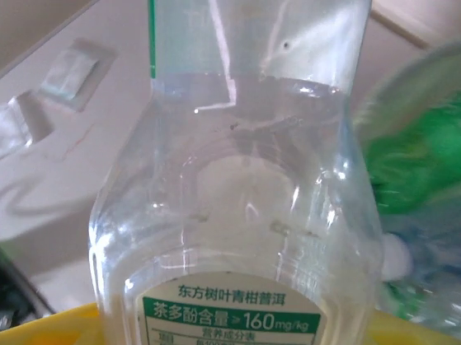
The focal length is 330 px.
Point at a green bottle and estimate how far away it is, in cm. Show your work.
Position in the image: (438, 152)
Edges: (418, 120), (452, 185)
Size in pixels = √((452 − 418)² + (185 − 120)²) = 73 px
True size ≈ 5.3 cm
Distance = focal length × true size / size in pixels = 330 × 5.3 / 73 = 24.0 cm
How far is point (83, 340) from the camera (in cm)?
6.8
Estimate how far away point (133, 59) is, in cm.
56.7
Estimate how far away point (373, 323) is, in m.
0.075
